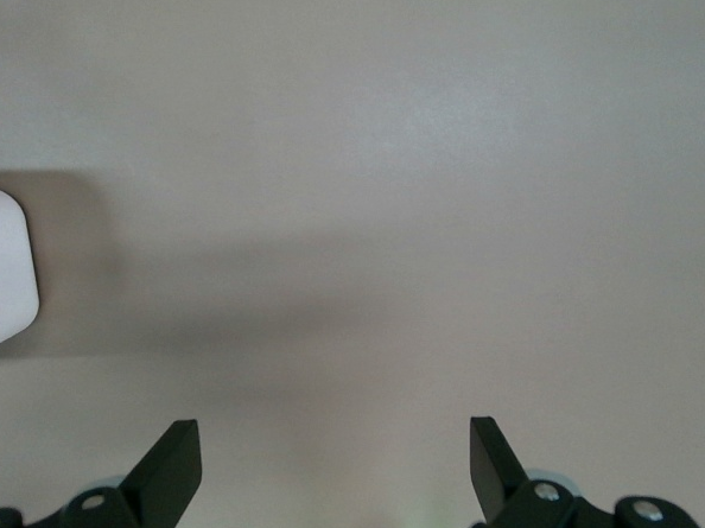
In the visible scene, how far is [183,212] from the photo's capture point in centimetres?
60.3

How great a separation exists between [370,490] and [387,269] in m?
0.336

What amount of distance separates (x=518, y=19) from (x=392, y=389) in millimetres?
501

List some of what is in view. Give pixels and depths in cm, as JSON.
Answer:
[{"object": "lid", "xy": [5, 269], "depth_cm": 55.3}]

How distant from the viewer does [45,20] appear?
0.560 meters

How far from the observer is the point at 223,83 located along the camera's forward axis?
1.859ft

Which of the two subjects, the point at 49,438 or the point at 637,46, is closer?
the point at 637,46

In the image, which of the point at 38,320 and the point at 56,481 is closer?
the point at 38,320

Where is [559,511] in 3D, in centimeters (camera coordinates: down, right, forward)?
(5.4, 4.5, 9.8)

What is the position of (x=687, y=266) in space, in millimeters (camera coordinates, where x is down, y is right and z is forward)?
(3, 443, 588)

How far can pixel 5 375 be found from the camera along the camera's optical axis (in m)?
0.661

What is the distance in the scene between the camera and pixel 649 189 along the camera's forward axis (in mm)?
570

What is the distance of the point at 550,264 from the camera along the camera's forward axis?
1.955ft

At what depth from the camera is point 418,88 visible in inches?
21.95

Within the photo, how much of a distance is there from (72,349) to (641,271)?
2.564 ft

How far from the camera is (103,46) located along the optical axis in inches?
22.19

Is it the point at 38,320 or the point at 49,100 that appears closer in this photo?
the point at 49,100

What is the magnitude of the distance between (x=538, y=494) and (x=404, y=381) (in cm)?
54.7
